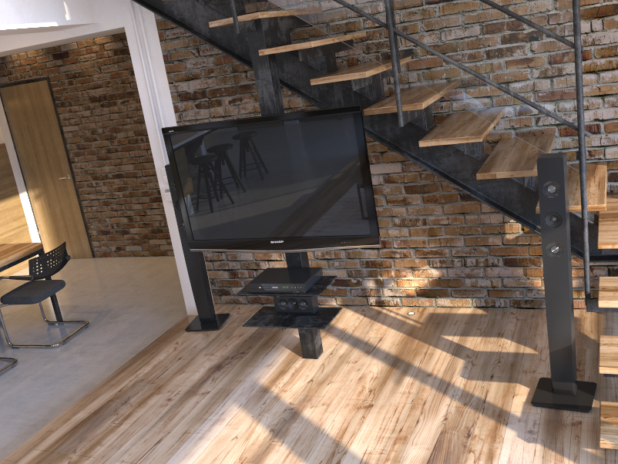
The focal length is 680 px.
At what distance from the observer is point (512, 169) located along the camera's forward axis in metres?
3.32

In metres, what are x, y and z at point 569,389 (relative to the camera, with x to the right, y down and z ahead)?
(1.26, 0.76, 3.32)

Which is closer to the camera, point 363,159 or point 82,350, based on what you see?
point 363,159

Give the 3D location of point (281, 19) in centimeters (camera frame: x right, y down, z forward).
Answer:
(-16, -122, 396)

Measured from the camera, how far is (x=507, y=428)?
3198 millimetres

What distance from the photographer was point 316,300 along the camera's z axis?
398 cm

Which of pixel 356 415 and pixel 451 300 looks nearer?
pixel 356 415

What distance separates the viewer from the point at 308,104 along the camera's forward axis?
454 cm

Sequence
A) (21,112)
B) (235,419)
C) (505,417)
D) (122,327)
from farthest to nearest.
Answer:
1. (21,112)
2. (122,327)
3. (235,419)
4. (505,417)

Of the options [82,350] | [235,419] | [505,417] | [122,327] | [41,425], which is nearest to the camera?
[505,417]

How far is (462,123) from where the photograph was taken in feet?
12.2

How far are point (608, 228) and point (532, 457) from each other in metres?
1.20

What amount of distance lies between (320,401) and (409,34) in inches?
76.2

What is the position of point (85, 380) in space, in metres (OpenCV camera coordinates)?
(-1.61, 1.07, 4.84)

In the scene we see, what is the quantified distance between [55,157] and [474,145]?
18.4ft

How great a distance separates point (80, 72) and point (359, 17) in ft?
16.1

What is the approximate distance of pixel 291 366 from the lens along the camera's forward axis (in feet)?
13.5

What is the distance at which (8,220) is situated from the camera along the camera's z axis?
25.9 ft

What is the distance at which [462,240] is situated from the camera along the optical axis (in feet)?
14.6

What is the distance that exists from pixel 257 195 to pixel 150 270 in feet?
12.2

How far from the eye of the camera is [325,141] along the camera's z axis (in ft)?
11.6

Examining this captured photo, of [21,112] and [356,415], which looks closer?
[356,415]

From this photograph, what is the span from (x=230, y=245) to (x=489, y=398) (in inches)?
65.0
